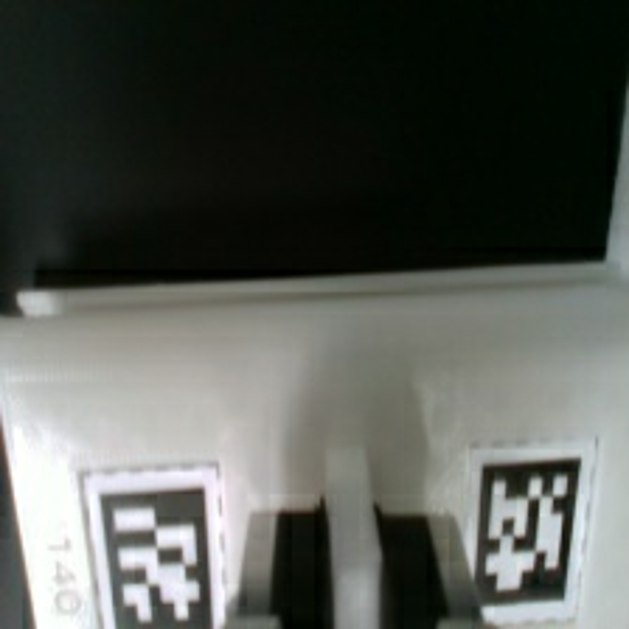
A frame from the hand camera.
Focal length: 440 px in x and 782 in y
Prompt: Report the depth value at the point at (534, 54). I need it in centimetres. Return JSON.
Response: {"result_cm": 9.1}

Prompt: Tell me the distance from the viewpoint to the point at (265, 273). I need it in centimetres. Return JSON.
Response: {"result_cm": 9.8}

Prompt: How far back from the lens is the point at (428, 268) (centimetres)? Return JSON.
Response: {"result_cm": 9.9}

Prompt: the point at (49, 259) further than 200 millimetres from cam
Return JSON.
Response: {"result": false}

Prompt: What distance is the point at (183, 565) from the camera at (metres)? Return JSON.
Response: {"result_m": 0.081}

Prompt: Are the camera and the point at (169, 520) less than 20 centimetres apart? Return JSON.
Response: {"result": true}

